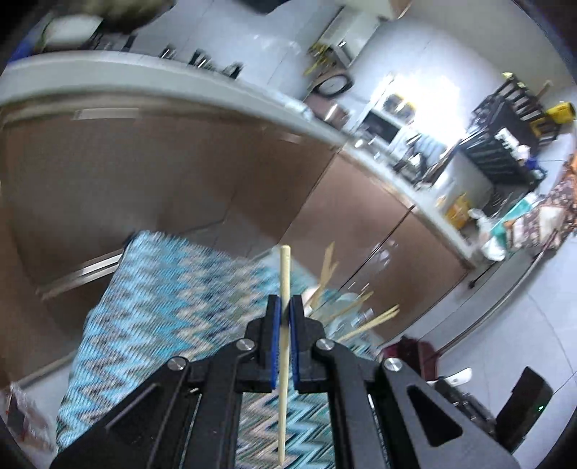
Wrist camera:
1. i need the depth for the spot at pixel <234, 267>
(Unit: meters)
0.479m.
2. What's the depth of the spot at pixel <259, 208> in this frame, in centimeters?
79.8cm.
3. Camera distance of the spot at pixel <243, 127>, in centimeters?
43.7cm.
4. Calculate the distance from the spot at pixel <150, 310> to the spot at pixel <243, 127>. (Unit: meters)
0.410m.
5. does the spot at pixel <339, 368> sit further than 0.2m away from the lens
No.
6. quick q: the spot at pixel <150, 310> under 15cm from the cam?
No.
